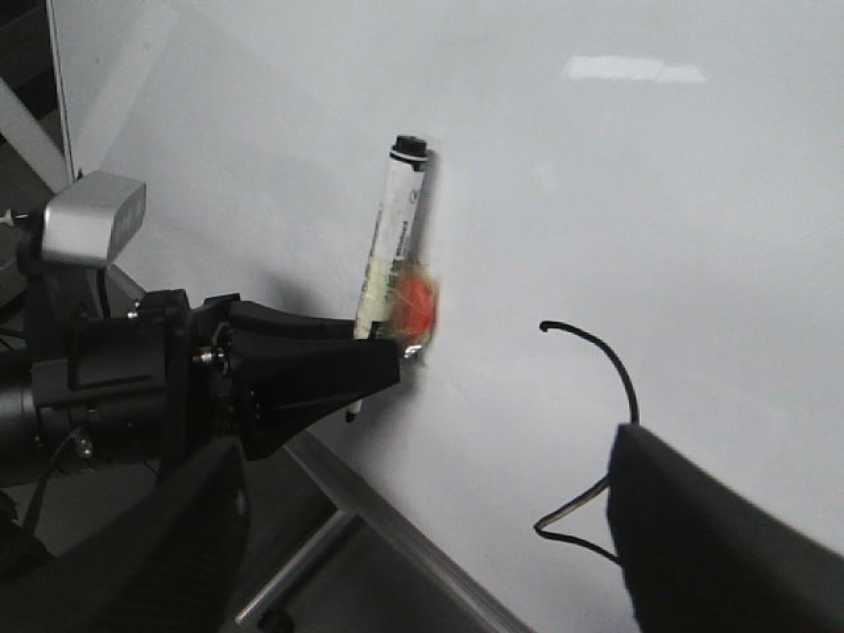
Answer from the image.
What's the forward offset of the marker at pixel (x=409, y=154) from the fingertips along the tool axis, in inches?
That'd be 6.4in.
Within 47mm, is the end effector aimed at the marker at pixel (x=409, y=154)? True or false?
True
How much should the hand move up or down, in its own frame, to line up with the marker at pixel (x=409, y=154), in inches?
The gripper should go 1.4in up.
